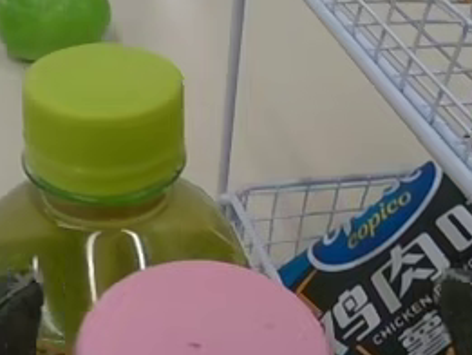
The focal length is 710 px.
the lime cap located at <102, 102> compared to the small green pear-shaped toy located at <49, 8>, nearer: The lime cap
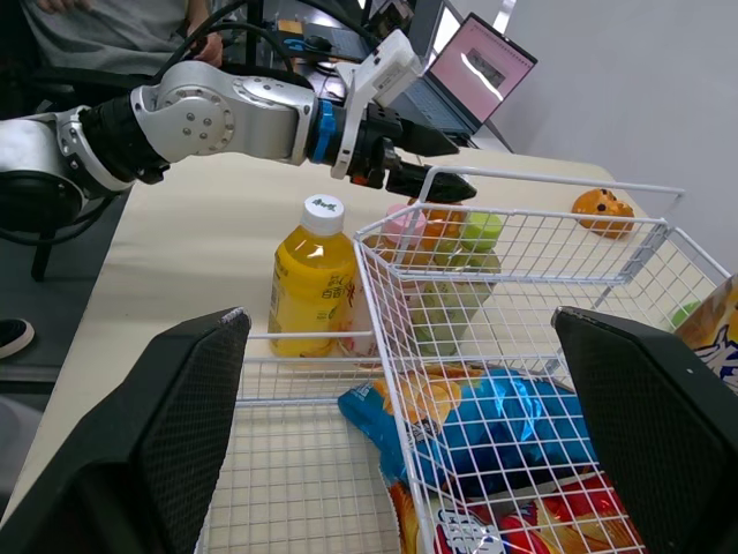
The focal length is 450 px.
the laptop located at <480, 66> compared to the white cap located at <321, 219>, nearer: The white cap
